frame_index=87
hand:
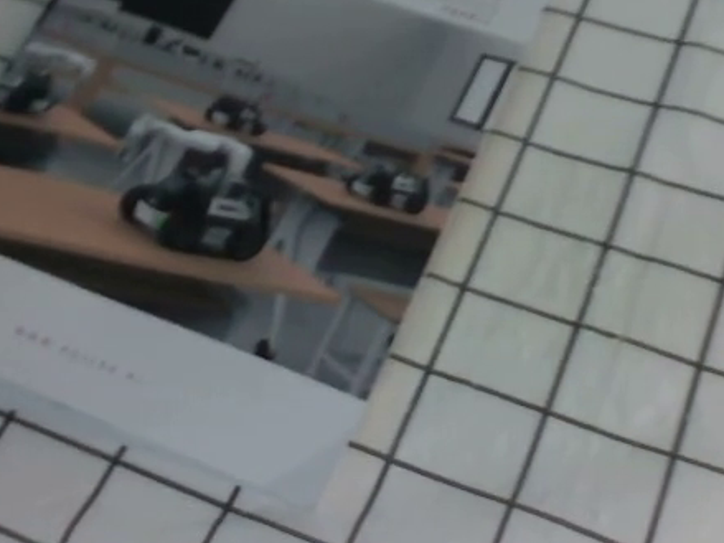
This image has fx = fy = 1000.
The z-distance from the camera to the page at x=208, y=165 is forty-two centimetres.
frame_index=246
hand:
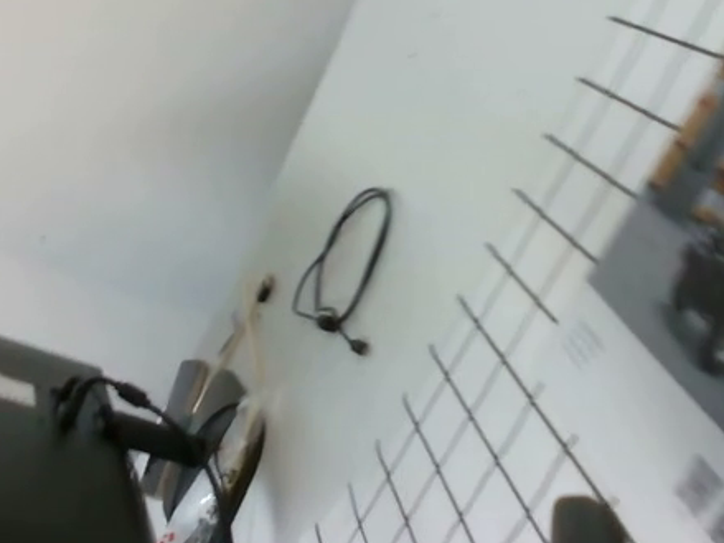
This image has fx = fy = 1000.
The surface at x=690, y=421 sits forty-three centimetres from the camera.
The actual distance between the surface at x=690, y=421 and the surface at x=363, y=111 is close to sixty-seven centimetres.
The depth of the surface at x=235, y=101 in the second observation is one hundred forty-nine centimetres.
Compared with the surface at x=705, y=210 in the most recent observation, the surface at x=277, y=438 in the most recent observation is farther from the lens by forty-six centimetres.
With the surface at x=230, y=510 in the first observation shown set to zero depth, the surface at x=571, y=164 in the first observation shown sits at five centimetres.
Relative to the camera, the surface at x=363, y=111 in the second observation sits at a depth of one hundred four centimetres.
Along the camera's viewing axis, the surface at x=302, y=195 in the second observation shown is one hundred fifteen centimetres out.
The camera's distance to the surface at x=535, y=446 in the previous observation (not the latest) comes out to thirty-five centimetres.
